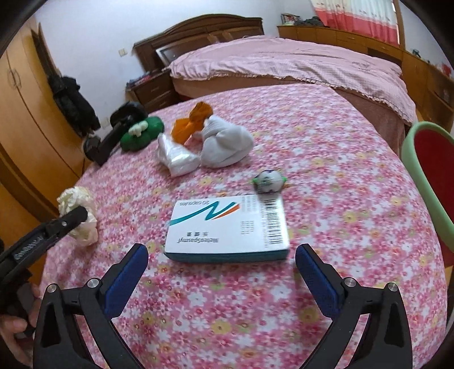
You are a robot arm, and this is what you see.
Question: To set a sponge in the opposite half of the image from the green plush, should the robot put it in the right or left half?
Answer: right

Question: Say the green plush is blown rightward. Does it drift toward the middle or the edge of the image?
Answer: the middle

